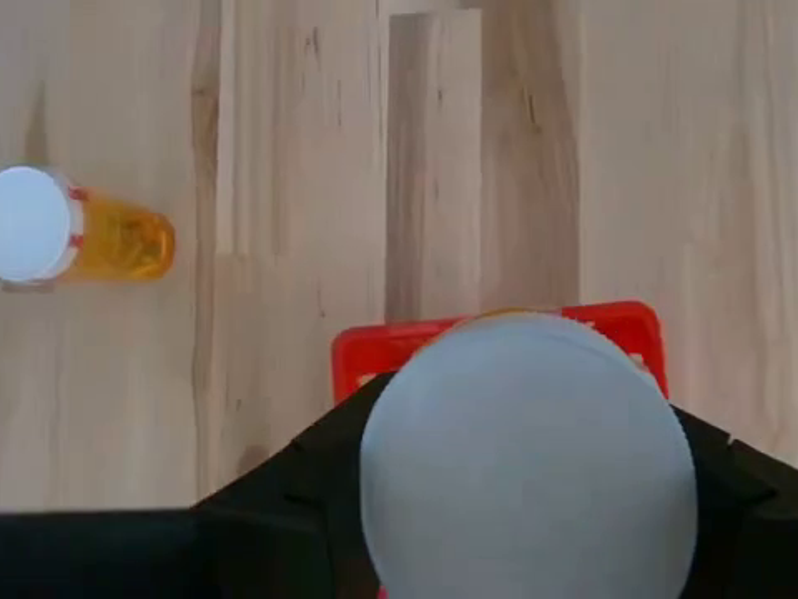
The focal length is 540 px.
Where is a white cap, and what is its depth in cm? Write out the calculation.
Pixel: (27, 218)
Endpoints: (25, 167), (25, 282)
Size in pixels = 282 - 167 = 115 px
Physical size ≈ 4.4 cm
Depth = focal length · physical size / size in pixels = 540 · 4.4 / 115 = 20.7 cm
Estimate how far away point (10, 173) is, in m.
0.207
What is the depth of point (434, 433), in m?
0.069
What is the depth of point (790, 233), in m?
0.222
